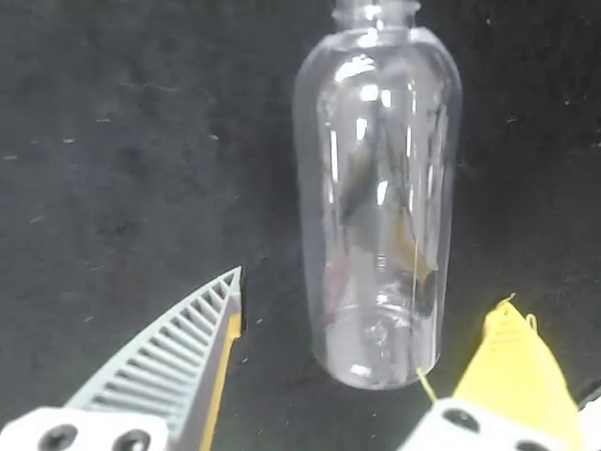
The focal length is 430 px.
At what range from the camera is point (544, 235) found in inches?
5.69

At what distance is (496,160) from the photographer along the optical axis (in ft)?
0.440

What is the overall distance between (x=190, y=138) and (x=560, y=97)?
4.38 inches

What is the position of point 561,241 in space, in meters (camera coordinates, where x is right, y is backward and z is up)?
(0.092, -0.146, -0.007)

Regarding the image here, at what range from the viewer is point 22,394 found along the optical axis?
17.8 cm

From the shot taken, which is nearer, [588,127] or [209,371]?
[209,371]

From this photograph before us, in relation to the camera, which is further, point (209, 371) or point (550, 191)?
point (550, 191)

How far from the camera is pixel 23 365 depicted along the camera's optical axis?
17.1 centimetres

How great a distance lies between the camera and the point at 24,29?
121 mm

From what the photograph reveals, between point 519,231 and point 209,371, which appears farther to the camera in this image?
point 519,231

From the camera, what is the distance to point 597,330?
0.161 meters

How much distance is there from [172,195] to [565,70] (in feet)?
0.408

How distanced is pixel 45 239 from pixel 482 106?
14.8cm

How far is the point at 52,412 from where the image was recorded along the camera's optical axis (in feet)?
0.245

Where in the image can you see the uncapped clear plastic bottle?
(376,187)

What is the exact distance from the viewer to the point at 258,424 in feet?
0.598

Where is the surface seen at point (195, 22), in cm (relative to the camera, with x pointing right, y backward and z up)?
(-2.6, -12.0, 5.5)

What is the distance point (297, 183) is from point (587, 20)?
0.307 feet
